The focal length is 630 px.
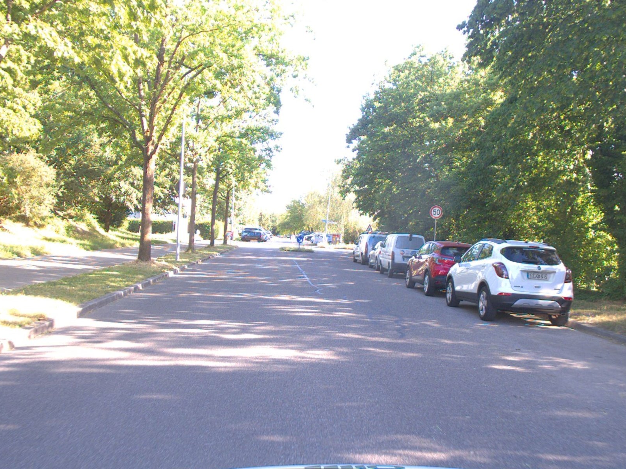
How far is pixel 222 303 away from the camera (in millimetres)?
13703

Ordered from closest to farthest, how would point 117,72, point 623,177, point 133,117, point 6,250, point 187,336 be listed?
point 187,336 < point 117,72 < point 623,177 < point 6,250 < point 133,117

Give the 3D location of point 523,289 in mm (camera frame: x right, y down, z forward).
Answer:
(4175, 1031, 12495)

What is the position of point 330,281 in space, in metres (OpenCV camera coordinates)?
(0.58, 1.48, 20.69)

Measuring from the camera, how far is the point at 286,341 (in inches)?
359

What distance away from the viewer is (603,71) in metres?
12.4

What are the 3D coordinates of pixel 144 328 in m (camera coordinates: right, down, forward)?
(-2.66, 1.41, 10.02)

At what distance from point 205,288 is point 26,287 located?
4.80 m

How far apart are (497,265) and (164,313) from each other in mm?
6642

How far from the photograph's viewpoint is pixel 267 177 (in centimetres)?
6340

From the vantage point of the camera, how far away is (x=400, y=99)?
33455 millimetres

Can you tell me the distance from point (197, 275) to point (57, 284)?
7555 mm

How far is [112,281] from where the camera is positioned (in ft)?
54.7

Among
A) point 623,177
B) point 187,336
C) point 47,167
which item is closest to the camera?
point 187,336

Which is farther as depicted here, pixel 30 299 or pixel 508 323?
pixel 508 323

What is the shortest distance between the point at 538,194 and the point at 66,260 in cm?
1679

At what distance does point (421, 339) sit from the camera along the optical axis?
31.6 ft

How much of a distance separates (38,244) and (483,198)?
738 inches

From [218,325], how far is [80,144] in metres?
29.4

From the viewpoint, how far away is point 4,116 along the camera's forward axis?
17127 millimetres

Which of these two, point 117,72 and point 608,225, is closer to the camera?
point 117,72

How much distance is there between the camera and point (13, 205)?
31.3 metres

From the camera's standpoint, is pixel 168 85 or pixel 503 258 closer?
pixel 503 258
